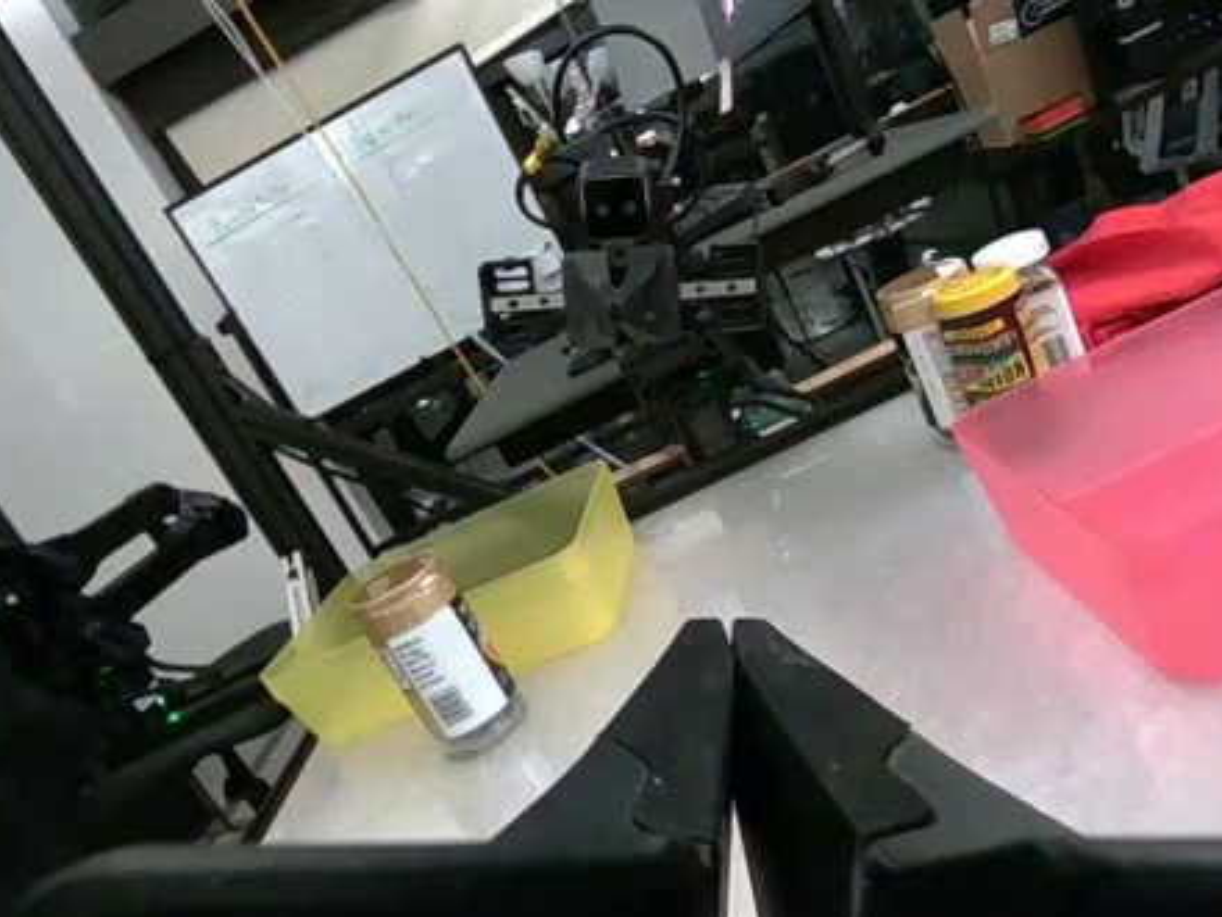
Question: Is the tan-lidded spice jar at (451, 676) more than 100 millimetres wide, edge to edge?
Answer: No

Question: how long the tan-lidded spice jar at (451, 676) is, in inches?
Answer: About 5 inches

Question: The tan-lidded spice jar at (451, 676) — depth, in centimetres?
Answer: About 51 centimetres

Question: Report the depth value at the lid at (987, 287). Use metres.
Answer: About 0.51 metres

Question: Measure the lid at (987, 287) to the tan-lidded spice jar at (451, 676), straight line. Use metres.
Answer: About 0.37 metres

